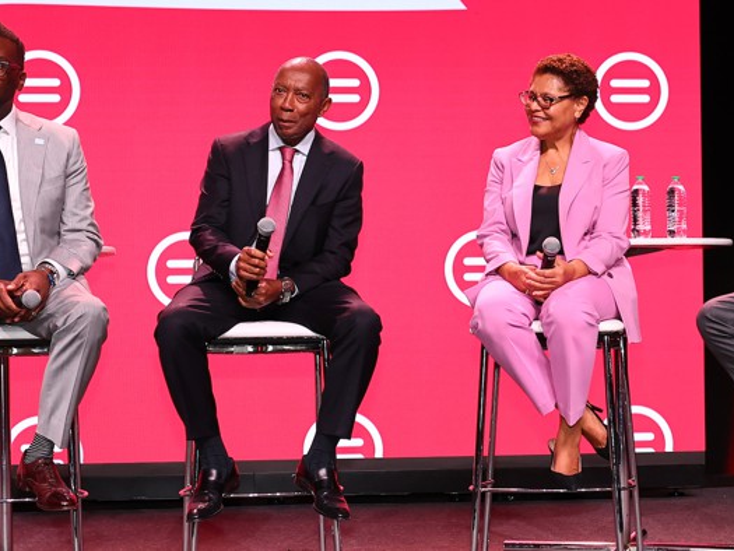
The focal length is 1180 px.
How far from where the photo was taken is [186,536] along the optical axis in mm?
3446

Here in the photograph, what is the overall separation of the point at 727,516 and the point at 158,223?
264 centimetres

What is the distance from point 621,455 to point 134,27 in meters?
2.84

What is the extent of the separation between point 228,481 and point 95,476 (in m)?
1.67

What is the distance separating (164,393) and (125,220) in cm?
75

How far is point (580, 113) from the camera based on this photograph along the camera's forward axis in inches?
158

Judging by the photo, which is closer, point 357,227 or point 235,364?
point 357,227

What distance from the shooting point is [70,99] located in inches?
198

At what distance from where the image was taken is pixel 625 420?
12.1 feet

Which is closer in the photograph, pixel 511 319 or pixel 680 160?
pixel 511 319

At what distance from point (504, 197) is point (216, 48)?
5.75ft

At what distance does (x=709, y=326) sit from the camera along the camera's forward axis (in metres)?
3.88

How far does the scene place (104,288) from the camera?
502 centimetres

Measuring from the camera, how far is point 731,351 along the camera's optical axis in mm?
3854

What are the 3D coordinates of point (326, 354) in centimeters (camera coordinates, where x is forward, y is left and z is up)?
(351, 12, -24)

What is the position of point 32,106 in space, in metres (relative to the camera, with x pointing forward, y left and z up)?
(5.01, 1.40, 0.71)

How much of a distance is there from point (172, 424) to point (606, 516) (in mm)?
1853

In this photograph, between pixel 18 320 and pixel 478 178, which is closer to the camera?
pixel 18 320

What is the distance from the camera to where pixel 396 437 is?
5.10 metres

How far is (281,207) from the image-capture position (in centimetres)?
386

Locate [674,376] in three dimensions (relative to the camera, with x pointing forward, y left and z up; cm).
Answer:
(514, -136, -45)
